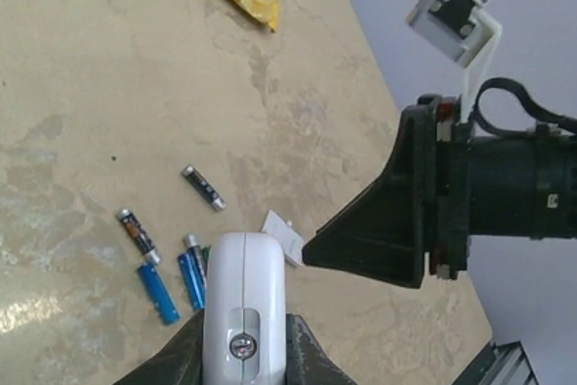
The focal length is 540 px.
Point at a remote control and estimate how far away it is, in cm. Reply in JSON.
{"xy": [242, 300], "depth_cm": 10.9}
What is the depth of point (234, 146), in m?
0.470
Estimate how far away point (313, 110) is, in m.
0.591
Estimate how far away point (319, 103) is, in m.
0.603
